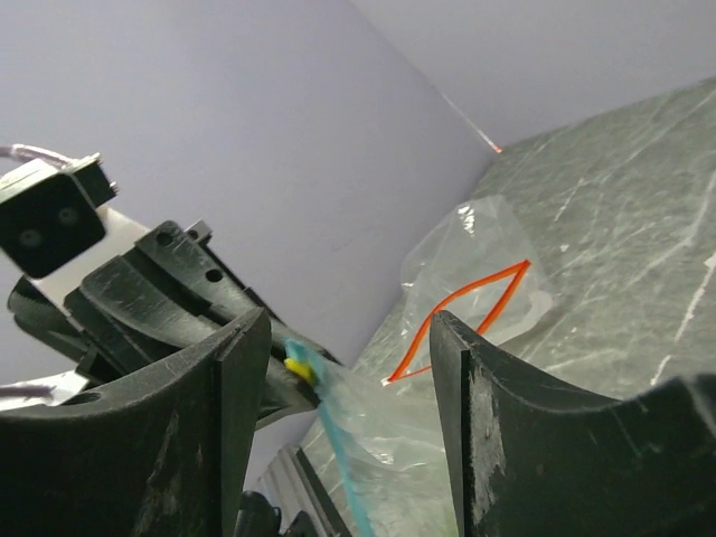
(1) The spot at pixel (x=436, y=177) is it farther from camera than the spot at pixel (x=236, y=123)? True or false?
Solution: true
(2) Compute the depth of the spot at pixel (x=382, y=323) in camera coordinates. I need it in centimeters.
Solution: 81.8
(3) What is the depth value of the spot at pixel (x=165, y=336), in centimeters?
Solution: 18.3
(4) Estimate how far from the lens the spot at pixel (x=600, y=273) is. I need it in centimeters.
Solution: 47.8
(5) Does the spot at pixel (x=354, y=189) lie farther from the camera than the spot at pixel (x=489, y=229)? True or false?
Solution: true
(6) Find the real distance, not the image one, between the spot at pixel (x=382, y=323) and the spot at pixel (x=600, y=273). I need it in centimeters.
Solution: 42.1
